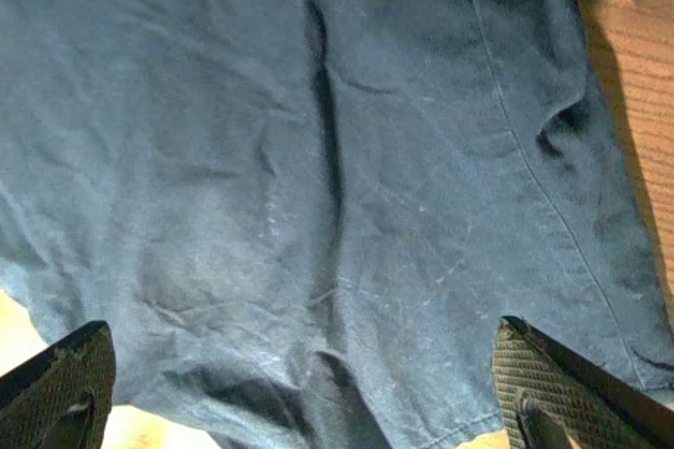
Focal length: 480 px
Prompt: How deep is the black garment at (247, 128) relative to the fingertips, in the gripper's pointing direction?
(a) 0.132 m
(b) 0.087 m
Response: (a)

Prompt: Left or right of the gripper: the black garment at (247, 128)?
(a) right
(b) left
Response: (b)

